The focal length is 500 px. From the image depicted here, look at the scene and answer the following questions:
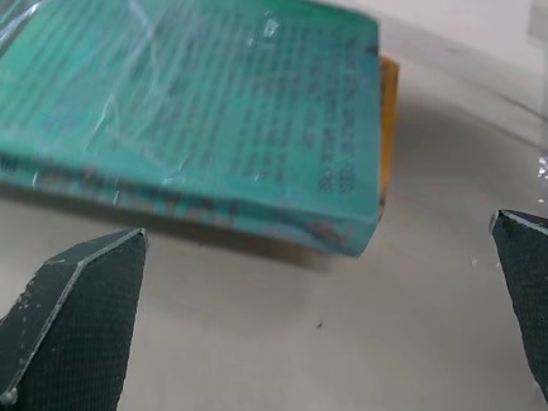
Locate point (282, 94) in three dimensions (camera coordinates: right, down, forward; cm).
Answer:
(0.4, -4.8, 21.5)

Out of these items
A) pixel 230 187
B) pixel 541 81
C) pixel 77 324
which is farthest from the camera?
pixel 541 81

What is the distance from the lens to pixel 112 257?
0.083 m

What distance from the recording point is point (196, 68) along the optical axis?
0.214 metres

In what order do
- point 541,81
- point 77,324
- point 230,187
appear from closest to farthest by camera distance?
point 77,324, point 230,187, point 541,81

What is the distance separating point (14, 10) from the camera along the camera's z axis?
21.3 centimetres

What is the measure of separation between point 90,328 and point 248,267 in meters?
0.125

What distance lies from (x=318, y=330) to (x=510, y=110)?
0.842 ft

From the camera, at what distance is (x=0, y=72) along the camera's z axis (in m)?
0.189

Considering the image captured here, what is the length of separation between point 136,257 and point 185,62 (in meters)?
0.140

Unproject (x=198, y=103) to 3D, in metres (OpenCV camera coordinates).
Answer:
(-0.030, -0.041, 0.201)

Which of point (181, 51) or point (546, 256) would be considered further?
point (181, 51)

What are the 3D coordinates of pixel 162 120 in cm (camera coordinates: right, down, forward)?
(-4.3, -3.2, 19.1)

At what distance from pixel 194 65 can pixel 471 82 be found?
243 mm

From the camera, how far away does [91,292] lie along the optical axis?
0.240 feet

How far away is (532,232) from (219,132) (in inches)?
5.10

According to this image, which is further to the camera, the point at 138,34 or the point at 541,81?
the point at 541,81

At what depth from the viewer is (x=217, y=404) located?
167mm

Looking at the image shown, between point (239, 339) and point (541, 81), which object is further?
point (541, 81)

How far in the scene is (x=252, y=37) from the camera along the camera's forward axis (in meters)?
0.236

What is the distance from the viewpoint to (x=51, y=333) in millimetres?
62

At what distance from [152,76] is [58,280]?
0.151m

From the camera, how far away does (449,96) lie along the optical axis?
0.352m
